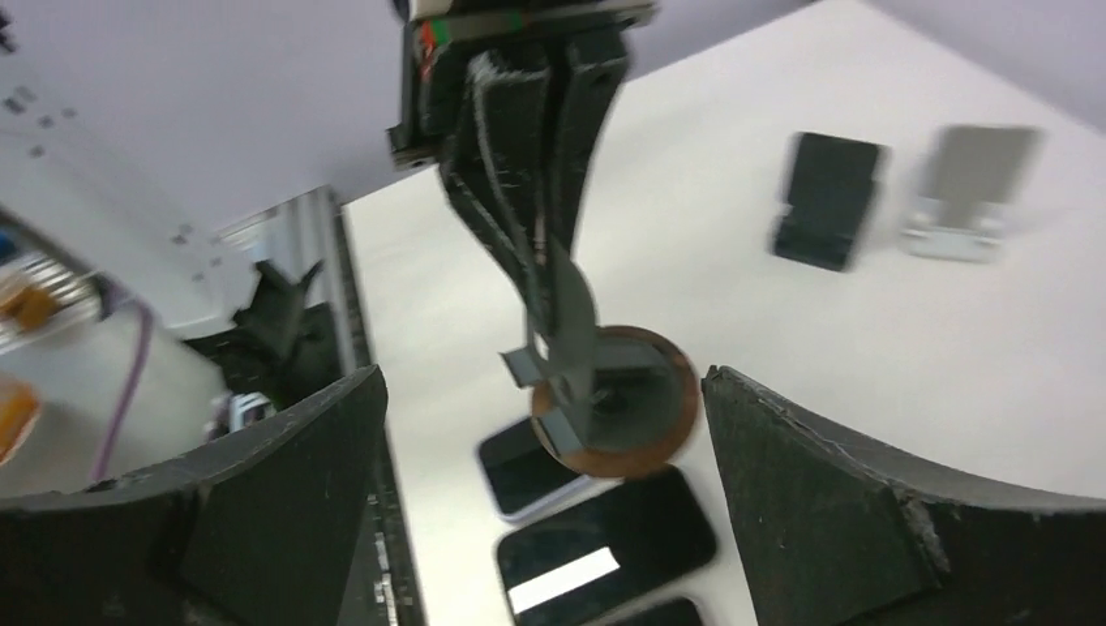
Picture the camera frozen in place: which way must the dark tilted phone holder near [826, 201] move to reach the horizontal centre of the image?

Left.

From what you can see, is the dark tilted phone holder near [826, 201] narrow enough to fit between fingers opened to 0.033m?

No.

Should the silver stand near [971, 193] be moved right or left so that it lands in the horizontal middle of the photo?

Left.

